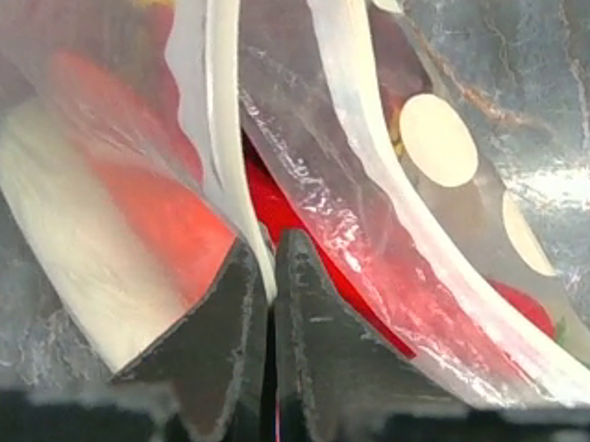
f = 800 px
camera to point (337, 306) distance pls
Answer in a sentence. From where the picture was taken, point (337, 306) is about 0.105 m away.
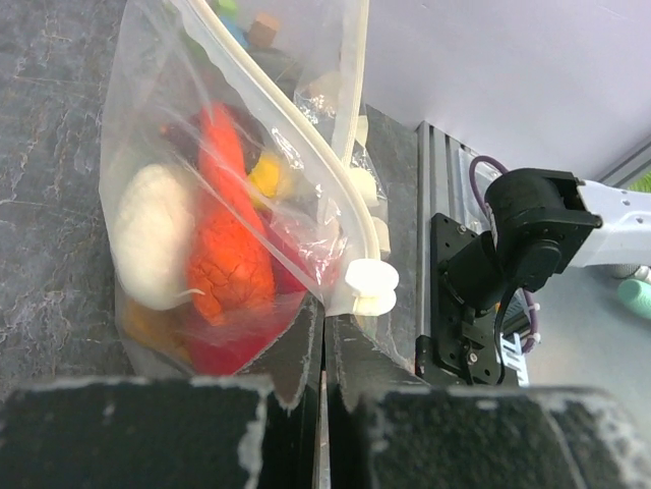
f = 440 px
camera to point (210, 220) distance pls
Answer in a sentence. From where the picture was taken, point (210, 220) is about 0.178 m away.
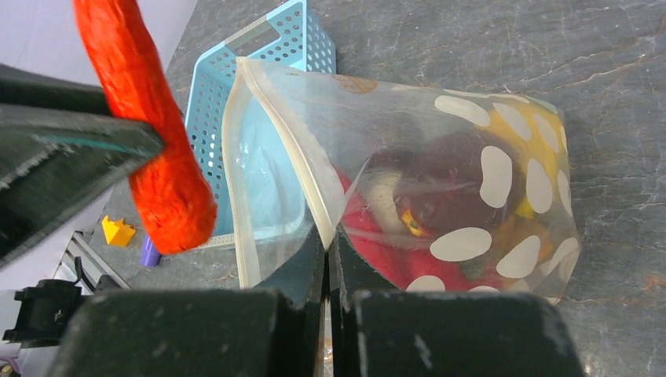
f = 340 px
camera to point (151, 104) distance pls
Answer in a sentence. From where the picture was taken, point (151, 104) is about 0.130 m away.
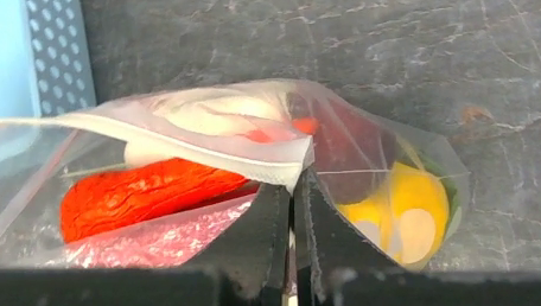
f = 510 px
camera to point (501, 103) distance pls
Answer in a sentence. From where the picture was taken, point (501, 103) is about 0.326 m away.
